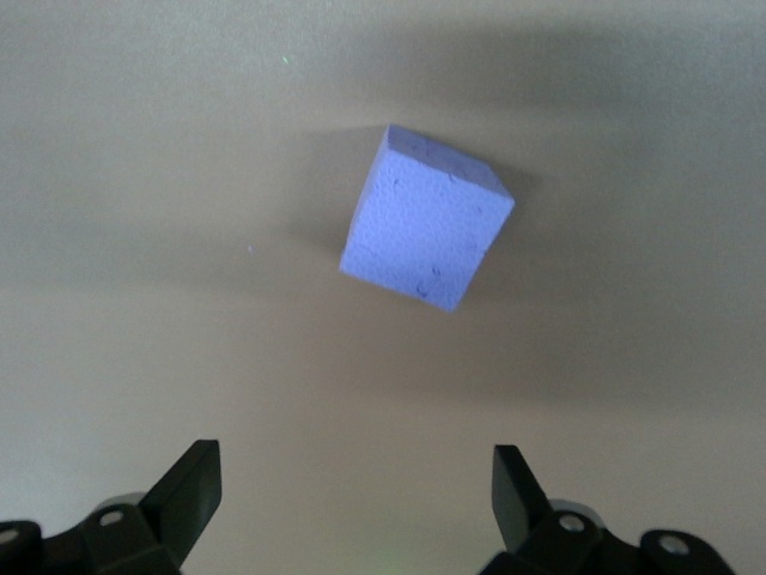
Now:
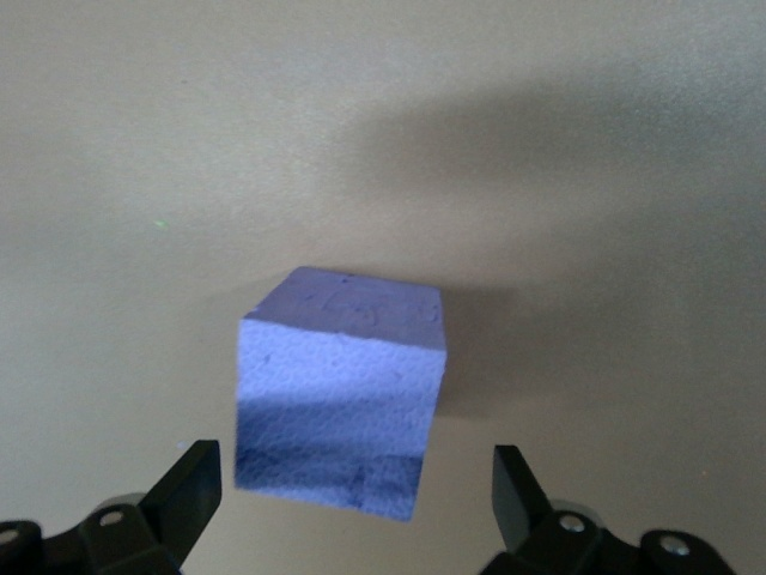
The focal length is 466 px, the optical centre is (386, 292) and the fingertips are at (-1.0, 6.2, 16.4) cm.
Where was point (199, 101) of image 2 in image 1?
out of view
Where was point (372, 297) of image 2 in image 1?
[452, 158]
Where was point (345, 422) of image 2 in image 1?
[433, 236]
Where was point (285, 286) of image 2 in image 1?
[392, 135]
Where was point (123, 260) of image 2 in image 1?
[246, 83]
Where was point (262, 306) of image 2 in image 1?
[391, 143]
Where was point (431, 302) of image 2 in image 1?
[490, 171]
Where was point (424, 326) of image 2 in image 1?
[494, 184]
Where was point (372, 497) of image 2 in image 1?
[435, 291]
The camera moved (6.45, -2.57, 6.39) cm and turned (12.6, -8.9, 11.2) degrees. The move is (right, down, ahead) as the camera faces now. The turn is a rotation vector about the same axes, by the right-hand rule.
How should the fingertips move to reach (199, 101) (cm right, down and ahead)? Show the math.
Match in image 1: out of view, so can't triangulate
Depth ≈ 17.5 cm
Right of the camera = (x - centre x) · depth / focal length = (199 - 386) · 17.5 / 466 = -7.0 cm
Down from the camera = (y - centre y) · depth / focal length = (101 - 292) · 17.5 / 466 = -7.2 cm
From the fingertips = (right, down, depth) - fingertips = (-7.0, -7.2, 17.5) - (-1.0, 6.2, 16.4) = (-6.0, -13.4, 1.1) cm
Between the fingers? no
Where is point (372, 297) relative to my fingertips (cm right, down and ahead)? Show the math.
Match in image 1: (452, 158)
Lens distortion: small
Corrected for the turn = (452, 158) rotated by (-12.6, 8.9, -11.2) degrees = (506, 244)
Shift in x = 506 - 372 = 134 px
Pixels from centre = 506 - 386 = 120 px
Depth = (focal length · move right - pixels from centre · move ahead) / shift = (466 · 6.45 - 120 · 6.39) / 134 = (3005.7 - 766.8) / 134 = 2238.9 / 134 = 16.7 cm
Right of the camera = (x - centre x) · depth / focal length = (372 - 386) · 16.7 / 466 = -0.5 cm
Down from the camera = (y - centre y) · depth / focal length = (297 - 292) · 16.7 / 466 = 0.2 cm
From the fingertips = (right, down, depth) - fingertips = (-0.5, 0.2, 16.7) - (-1.0, 6.2, 16.4) = (0.5, -6.0, 0.3) cm
Between the fingers? no
